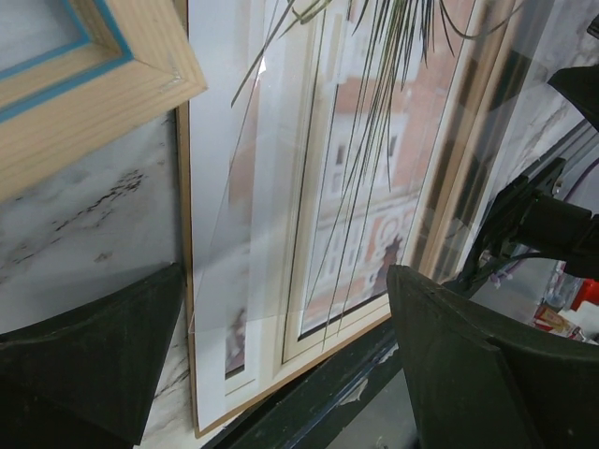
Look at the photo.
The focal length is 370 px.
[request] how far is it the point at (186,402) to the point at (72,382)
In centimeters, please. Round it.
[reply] Estimated: 13cm.
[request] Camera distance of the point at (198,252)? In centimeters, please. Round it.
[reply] 15cm, roughly.
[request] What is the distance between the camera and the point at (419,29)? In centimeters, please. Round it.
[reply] I'd say 18cm.
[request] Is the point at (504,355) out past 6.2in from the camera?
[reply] no
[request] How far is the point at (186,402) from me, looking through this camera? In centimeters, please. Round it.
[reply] Approximately 19cm.
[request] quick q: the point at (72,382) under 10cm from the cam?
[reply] yes
